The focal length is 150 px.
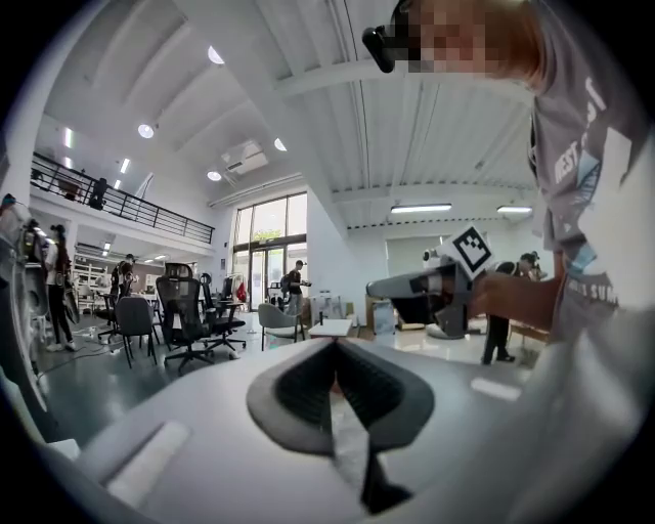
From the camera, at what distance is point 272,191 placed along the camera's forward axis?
5509 millimetres

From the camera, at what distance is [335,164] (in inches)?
80.33

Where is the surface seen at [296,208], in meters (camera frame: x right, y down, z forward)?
(-1.375, -2.068, 5.633)

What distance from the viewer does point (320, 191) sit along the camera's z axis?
7.686 ft

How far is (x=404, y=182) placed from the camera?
2.45 m

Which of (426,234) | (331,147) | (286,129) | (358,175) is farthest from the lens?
(426,234)

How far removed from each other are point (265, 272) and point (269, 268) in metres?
0.22

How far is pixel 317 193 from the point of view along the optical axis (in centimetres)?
238.2

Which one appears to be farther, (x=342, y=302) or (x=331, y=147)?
(x=342, y=302)

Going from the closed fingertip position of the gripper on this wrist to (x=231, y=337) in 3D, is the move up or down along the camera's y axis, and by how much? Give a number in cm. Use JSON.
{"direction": "down", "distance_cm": 138.6}

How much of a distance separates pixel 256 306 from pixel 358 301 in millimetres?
3806

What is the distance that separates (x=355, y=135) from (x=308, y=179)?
32.93 inches

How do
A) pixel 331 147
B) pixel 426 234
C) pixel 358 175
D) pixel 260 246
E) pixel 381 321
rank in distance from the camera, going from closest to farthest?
pixel 331 147
pixel 358 175
pixel 381 321
pixel 426 234
pixel 260 246

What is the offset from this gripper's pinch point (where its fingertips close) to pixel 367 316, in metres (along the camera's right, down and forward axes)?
(1.020, 1.525, 4.141)

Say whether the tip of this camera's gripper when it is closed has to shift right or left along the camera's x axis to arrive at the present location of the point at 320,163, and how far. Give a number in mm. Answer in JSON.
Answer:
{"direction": "left", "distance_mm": 172}

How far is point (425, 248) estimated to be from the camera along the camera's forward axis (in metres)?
4.35

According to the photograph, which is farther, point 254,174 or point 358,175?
point 254,174

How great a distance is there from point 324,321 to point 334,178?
2.26 meters

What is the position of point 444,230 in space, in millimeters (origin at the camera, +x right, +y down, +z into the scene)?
(3591, -1007, 4251)

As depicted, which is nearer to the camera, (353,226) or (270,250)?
(353,226)

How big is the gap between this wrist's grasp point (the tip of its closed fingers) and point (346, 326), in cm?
184.8

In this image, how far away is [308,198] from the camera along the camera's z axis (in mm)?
5250

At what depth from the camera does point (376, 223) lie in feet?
14.53

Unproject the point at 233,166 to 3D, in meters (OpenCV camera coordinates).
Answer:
(-3.177, -3.105, 4.013)

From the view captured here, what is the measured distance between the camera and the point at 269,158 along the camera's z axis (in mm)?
4781

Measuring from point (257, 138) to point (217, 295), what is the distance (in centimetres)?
587.4

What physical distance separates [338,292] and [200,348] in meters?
3.63
